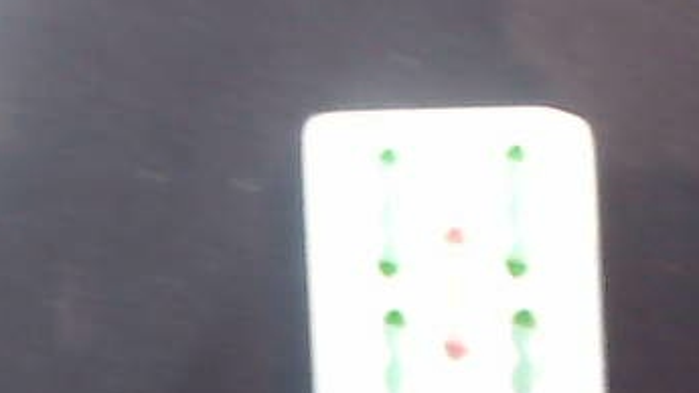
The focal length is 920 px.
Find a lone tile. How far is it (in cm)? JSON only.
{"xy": [456, 288], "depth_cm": 11.6}
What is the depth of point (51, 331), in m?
0.144
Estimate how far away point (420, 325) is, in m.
0.116
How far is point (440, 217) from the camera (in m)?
0.116
